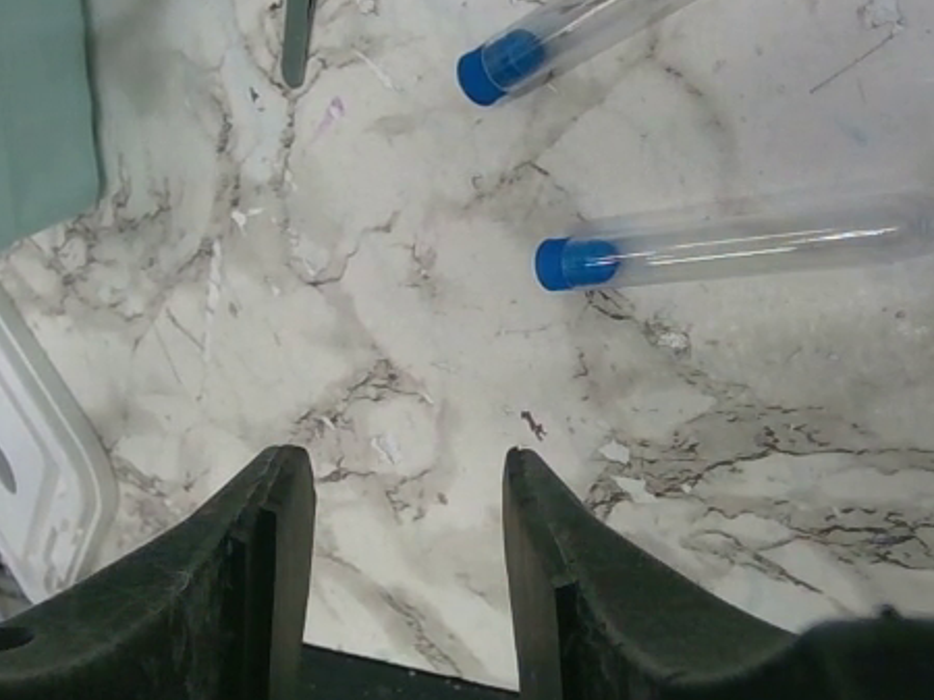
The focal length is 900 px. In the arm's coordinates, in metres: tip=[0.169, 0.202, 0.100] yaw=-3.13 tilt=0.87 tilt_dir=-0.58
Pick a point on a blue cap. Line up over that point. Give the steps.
Blue cap: pixel (575, 264)
Where the gripper would land: (681, 321)
Offset right in the image ~ -0.022 m
Offset up in the image ~ 0.011 m
Image right, in the arm's axes = (cos(yaw), sin(yaw)) = (cos(-3.13), sin(-3.13)) = (-1.000, -0.012)
Image up, in the arm's axes = (-sin(yaw), cos(yaw)) = (0.012, -1.000)
Move = offset right * image right + offset up * image up = -0.022 * (-1.000, -0.012) + 0.011 * (0.012, -1.000) = (0.022, -0.011) m
Target = tip + move = (0.169, 0.202) + (0.022, -0.011) = (0.191, 0.191) m
Length of the move = sqrt(0.022**2 + (-0.011)**2) = 0.025 m
Lined up to begin with (within 0.02 m)? 0.025 >= 0.02, so no
